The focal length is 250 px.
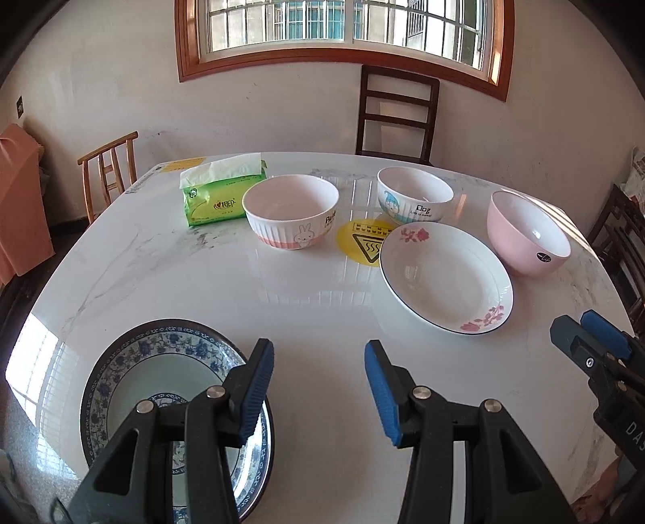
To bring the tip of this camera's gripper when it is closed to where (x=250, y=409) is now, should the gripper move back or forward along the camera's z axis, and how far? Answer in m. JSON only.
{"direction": "back", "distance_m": 0.053}

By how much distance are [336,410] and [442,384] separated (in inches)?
3.91

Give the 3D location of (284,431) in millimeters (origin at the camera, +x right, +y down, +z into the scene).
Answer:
(-27, 120, 168)

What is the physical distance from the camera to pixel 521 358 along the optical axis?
0.197 meters

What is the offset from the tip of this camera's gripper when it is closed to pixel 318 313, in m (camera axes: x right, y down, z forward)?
(0.000, 0.000, 0.113)

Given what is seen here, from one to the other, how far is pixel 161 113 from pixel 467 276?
1397mm

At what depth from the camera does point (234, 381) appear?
0.283 ft

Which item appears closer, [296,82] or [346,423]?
[346,423]

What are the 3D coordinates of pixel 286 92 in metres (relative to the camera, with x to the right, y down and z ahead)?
(-0.133, -0.794, 0.826)

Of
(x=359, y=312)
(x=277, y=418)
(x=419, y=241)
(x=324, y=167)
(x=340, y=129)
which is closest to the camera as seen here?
(x=277, y=418)

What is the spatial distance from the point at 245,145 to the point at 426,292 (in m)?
1.091

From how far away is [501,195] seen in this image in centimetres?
28.5

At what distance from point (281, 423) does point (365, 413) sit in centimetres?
6.8

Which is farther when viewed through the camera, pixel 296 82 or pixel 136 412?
pixel 296 82

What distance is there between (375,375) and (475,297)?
231 mm

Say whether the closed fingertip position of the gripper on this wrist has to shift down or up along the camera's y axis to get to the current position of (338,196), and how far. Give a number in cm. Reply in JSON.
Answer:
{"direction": "up", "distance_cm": 13.0}

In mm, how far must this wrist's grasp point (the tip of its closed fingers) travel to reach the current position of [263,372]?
40

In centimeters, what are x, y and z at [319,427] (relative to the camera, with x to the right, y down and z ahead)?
(0.1, 11.8, 17.0)

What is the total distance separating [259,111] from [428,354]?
1119 millimetres

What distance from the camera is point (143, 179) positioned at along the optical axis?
504mm

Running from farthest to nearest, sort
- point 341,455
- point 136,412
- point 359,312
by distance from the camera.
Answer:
point 359,312 > point 341,455 > point 136,412

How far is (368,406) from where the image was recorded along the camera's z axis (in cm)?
18.2

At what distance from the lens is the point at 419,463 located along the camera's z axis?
0.045 m

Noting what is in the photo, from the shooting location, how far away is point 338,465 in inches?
5.85

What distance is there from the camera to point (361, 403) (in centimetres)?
18.4

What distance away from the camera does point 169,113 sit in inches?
33.37

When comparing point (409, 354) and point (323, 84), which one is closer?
point (409, 354)
